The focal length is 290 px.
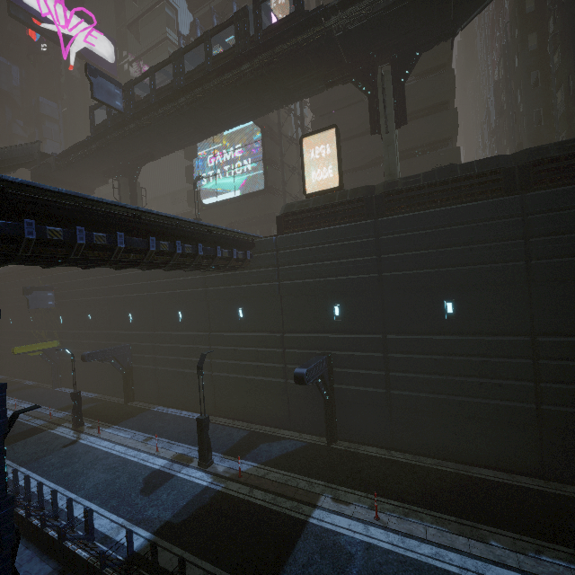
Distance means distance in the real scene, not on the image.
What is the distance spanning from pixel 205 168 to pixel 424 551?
36084 mm

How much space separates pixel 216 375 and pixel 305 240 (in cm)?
1121

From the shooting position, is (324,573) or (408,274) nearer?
(324,573)

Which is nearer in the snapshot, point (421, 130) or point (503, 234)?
point (503, 234)

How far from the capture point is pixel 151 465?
14.9 metres

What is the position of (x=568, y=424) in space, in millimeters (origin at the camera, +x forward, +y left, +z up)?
(11492, -11223, -5477)

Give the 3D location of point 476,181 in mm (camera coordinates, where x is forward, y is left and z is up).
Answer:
(13055, -8588, 4794)

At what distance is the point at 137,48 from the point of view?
45.9 m

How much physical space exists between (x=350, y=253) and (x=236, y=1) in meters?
33.4

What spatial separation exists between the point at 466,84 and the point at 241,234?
77.1 metres

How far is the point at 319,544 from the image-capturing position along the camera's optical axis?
31.8 feet

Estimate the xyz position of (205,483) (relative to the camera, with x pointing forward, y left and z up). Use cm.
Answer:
(1323, 378, -903)

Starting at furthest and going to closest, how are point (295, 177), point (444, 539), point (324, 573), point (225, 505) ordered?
1. point (295, 177)
2. point (225, 505)
3. point (444, 539)
4. point (324, 573)

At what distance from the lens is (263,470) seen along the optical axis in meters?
13.9

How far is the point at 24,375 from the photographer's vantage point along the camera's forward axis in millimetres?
34719

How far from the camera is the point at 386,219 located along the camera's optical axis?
47.6ft

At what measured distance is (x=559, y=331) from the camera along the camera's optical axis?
1170 centimetres

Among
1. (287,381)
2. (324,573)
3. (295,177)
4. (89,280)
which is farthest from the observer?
(295,177)

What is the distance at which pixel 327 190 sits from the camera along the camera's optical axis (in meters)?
17.5

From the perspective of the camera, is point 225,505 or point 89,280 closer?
point 225,505

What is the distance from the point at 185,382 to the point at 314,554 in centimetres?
1530

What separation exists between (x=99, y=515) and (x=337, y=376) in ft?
39.6

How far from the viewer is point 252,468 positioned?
1412 centimetres
